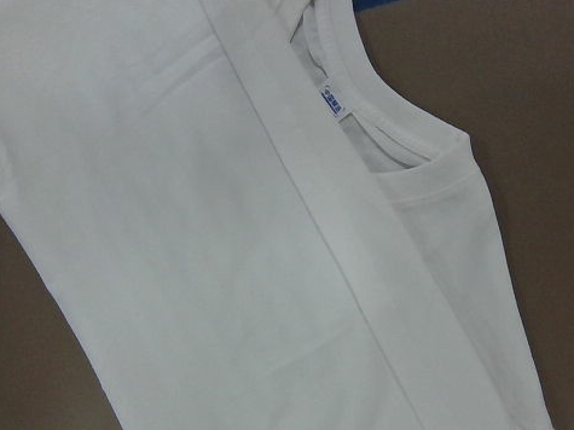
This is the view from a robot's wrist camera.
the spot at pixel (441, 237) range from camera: 0.374 m
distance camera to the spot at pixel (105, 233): 0.463 m
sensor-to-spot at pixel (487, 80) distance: 0.370 m
